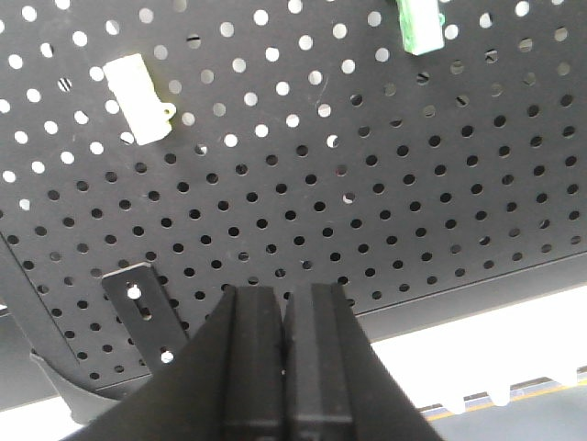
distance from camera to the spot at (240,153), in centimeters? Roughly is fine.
22 centimeters
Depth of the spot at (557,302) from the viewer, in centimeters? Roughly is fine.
26 centimeters
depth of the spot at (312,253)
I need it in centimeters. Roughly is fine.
24 centimeters
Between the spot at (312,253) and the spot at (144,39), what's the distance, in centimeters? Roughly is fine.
13 centimeters
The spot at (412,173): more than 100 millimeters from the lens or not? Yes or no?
yes
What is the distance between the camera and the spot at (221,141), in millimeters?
218 millimeters
